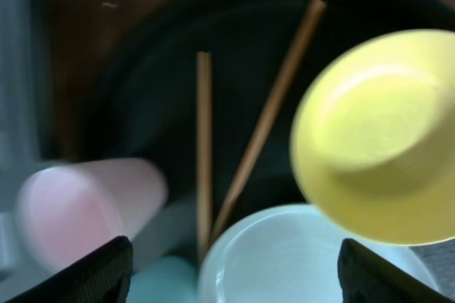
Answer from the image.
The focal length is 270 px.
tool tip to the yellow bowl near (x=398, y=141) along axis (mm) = 104
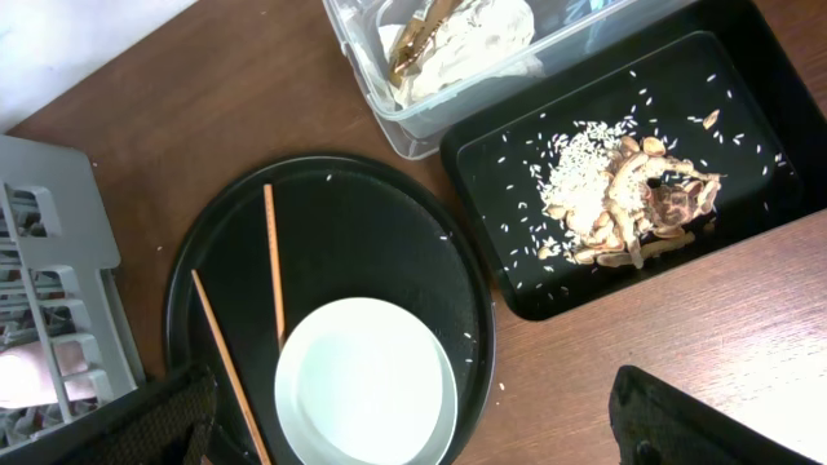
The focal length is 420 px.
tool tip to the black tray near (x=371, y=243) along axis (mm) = 311
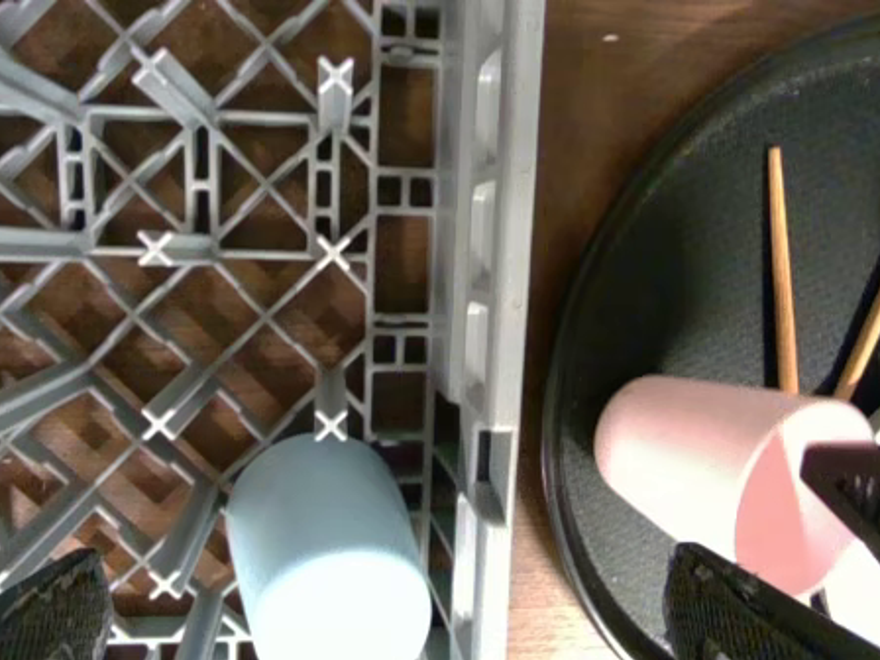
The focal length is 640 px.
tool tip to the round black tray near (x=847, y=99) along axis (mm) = 242
